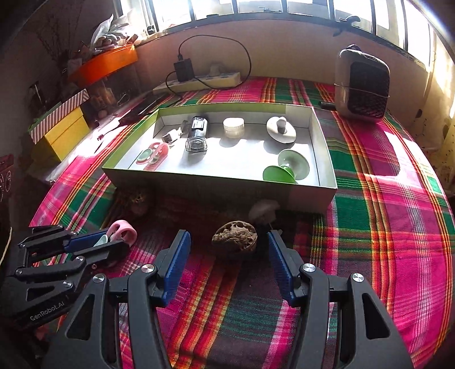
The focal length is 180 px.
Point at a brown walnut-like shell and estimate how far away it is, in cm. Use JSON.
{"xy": [235, 237], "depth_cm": 11.0}
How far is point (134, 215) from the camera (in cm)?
16.5
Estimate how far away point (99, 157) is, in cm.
26.6
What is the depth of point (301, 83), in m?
0.384
